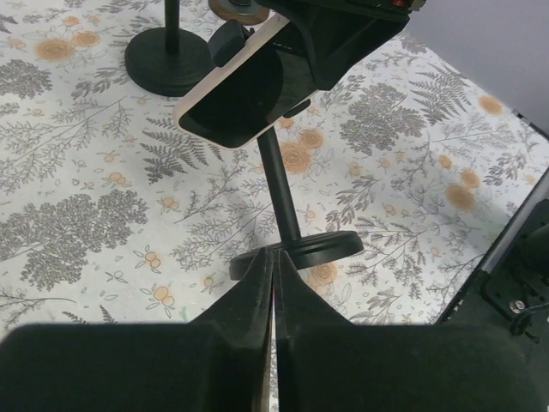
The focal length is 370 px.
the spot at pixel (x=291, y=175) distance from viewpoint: 0.42 meters
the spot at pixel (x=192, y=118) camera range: 0.27 meters
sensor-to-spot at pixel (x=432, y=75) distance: 0.58 meters
